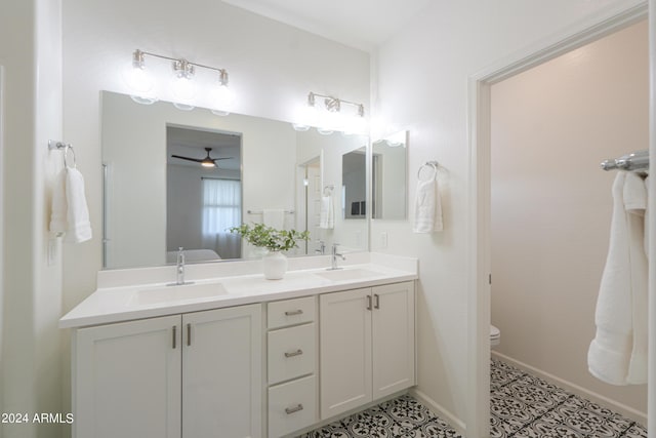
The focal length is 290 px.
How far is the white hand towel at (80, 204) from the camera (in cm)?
129.9
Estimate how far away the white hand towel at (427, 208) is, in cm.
179.3
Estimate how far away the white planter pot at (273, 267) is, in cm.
184.6
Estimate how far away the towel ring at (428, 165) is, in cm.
187.3
